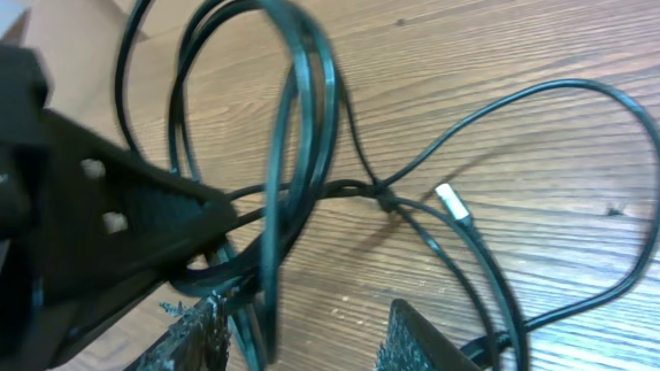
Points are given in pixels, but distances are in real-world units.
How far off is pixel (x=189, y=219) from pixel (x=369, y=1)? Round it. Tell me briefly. The distance of pixel (x=369, y=1) from pixel (x=189, y=219) is about 40 cm.
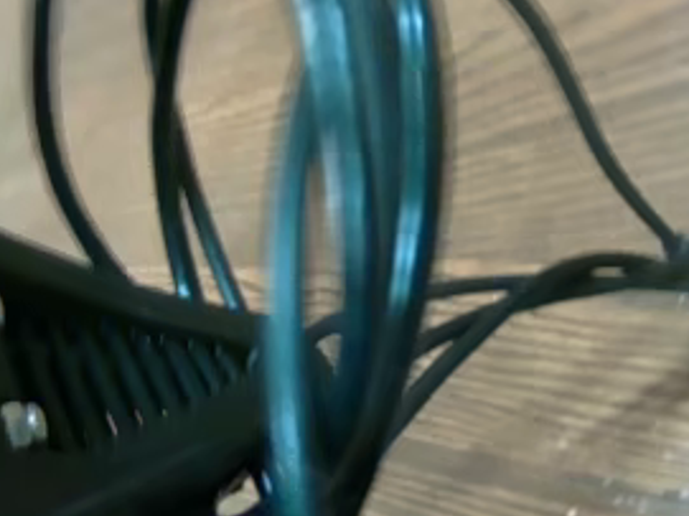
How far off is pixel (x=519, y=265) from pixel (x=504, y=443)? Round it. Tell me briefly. The distance of pixel (x=504, y=443) from pixel (x=519, y=265) is about 7 cm.
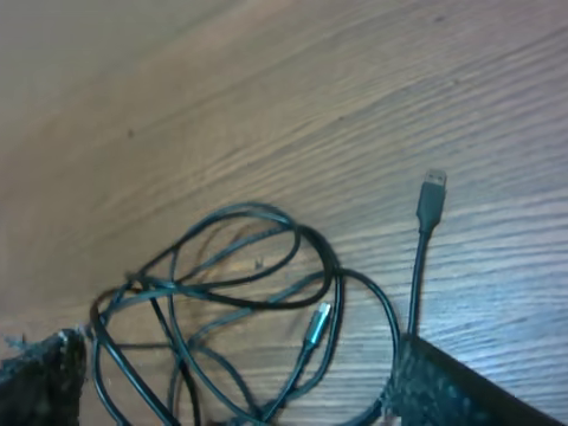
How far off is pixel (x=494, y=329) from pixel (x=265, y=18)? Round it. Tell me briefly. The distance of pixel (x=265, y=18) from pixel (x=494, y=329) is about 39 cm.
